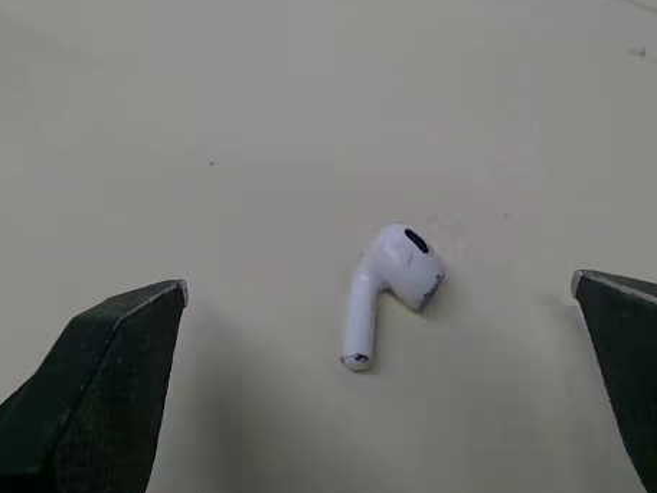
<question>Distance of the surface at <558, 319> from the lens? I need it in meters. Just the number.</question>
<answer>0.113</answer>
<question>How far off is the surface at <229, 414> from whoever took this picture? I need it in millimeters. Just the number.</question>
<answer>104</answer>
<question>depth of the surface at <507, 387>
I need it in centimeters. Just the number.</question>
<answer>10.6</answer>
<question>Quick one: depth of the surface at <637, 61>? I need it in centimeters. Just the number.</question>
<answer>16.3</answer>
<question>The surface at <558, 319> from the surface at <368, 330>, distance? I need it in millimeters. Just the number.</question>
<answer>39</answer>
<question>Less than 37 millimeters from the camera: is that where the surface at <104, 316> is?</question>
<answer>No.</answer>
